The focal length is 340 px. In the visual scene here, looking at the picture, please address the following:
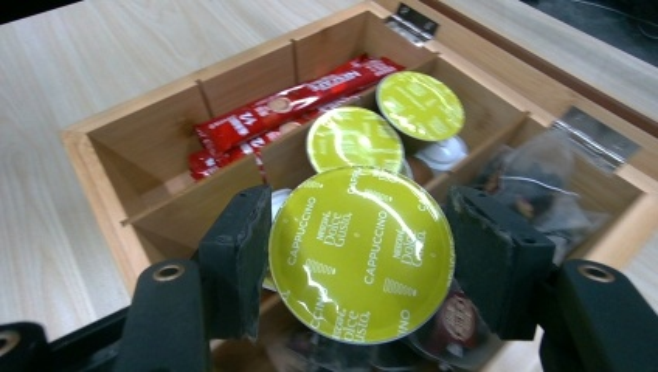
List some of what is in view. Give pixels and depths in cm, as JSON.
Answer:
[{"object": "cappuccino capsule", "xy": [360, 233], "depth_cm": 8.1}]

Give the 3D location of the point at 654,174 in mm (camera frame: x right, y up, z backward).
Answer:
(164, 6, -169)

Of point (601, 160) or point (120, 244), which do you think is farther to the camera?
point (601, 160)

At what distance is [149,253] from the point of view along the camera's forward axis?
0.499ft

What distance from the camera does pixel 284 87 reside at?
251mm

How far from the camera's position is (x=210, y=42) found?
35.0cm

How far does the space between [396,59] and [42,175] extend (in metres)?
0.285

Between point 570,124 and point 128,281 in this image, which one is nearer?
point 128,281

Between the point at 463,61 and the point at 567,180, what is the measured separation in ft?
0.325

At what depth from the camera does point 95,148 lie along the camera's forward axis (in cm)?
18.3

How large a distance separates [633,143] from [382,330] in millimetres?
185

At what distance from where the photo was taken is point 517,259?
0.067m

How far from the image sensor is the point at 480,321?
13.7cm

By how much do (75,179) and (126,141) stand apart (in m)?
0.093

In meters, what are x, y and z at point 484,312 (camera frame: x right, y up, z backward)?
(0.036, -0.029, -0.077)

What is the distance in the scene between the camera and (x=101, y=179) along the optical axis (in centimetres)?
16.6

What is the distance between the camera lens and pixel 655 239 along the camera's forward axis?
0.763 feet
